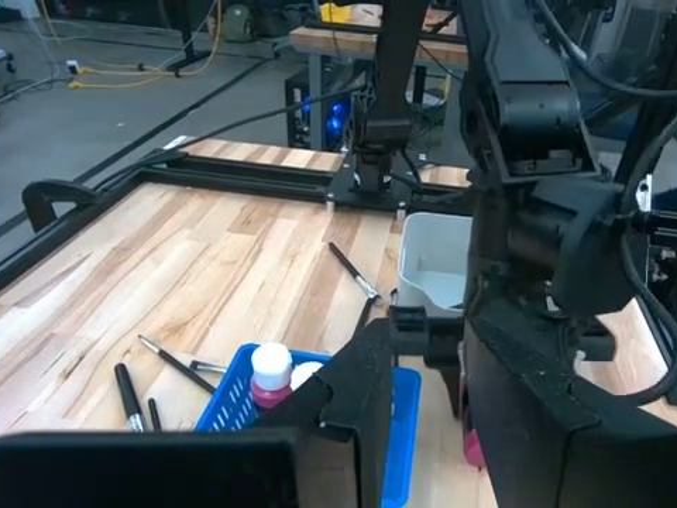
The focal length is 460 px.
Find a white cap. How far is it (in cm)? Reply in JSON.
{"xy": [271, 357], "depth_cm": 31.8}
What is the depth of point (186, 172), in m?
0.730
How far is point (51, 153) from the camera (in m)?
2.709
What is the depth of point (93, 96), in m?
3.559
